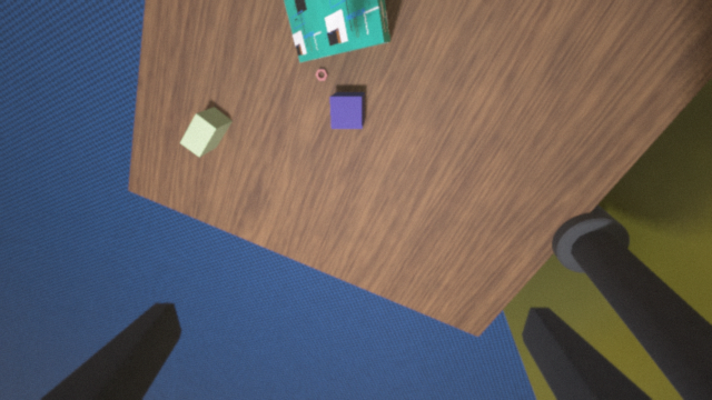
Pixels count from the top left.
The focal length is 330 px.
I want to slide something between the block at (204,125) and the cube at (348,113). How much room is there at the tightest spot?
Around 5.8 in.
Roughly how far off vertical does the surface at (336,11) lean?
Around 34 deg.
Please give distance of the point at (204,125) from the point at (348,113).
Around 7.3 in.
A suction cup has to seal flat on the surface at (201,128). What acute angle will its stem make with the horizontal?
Around 89 deg.
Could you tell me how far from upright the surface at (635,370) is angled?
Around 0 deg.
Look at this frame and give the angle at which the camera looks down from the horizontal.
Around 63 deg.
